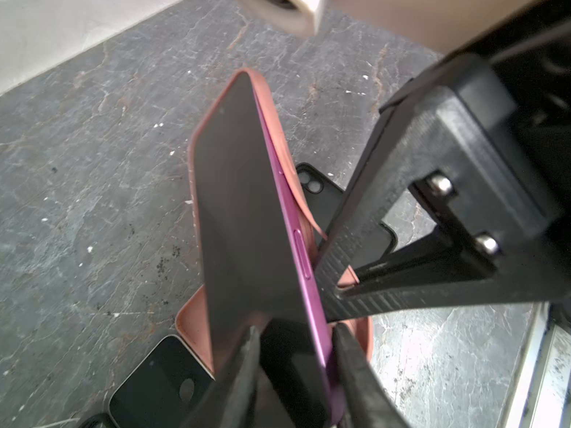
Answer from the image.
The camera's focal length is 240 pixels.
[request] Checking: how far is the pink phone case at column 288, row 162 from my camera right now in m? Number only.
[reply] 0.111
[request] Estimate the distance between the camera and the purple phone at column 241, row 207. Answer in m. Number only.
[reply] 0.115
[request] Would you say point column 424, row 341 or point column 233, row 400 is farther from the camera?
[reply] point column 424, row 341
[request] For point column 101, row 282 and point column 168, row 140, whose distance to the camera is larger?
[reply] point column 168, row 140
[request] I'm checking: point column 32, row 86 further than 0.78 m from the camera?
[reply] No.
[request] What's the range from the camera to point column 26, row 389 in m? Number only.
[reply] 0.229
[request] What distance is point column 516, row 378 from the camera at in m? Number only.
[reply] 0.232
